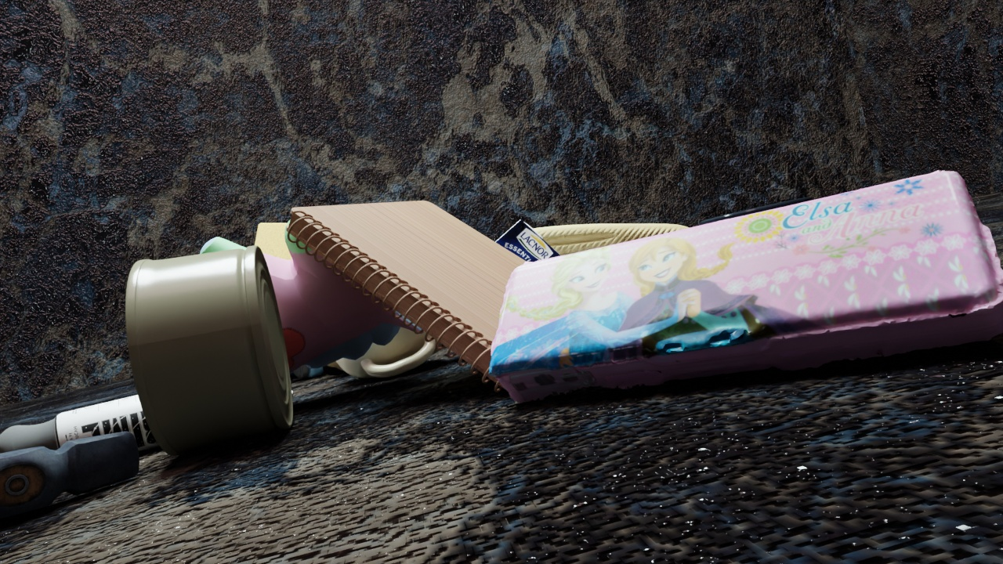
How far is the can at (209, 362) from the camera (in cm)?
47.3
